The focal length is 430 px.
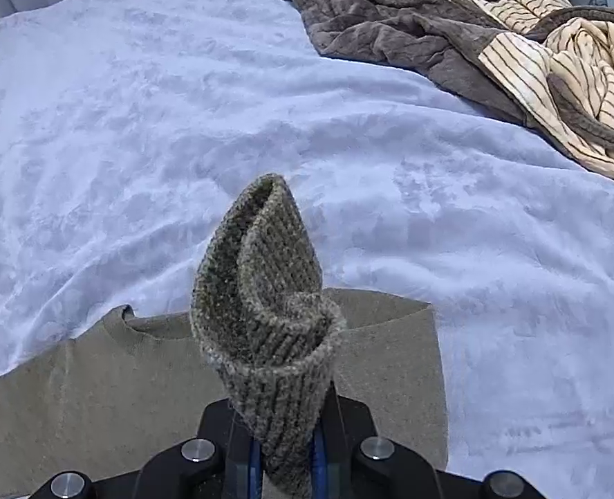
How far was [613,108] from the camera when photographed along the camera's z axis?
0.477 meters

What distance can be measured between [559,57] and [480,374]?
44.0cm

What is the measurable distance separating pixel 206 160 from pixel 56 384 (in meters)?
0.335

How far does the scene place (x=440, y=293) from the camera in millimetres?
413

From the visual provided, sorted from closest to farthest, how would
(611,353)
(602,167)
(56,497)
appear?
(56,497) < (611,353) < (602,167)

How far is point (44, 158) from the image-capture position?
0.598 m

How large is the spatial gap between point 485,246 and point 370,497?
1.355 feet

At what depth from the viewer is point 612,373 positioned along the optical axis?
35.3 cm

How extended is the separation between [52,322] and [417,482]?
499 millimetres

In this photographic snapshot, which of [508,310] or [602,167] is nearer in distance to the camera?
[508,310]

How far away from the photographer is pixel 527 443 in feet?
1.098

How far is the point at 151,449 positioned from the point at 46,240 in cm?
33.0

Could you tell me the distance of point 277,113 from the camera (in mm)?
567

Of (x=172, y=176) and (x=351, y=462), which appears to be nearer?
(x=351, y=462)

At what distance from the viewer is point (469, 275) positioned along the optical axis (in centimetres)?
41.8

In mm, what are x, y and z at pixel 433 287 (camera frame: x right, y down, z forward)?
(128, 38, 417)

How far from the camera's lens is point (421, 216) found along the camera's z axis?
453 millimetres

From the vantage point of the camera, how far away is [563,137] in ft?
1.579

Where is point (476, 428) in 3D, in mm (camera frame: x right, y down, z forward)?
(160, 164, 350)

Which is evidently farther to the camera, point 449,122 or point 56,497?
point 449,122

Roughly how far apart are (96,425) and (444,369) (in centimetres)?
35.3

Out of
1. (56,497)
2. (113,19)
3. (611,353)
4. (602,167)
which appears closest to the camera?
(56,497)

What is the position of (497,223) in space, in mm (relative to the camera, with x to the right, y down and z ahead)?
(210, -29, 438)
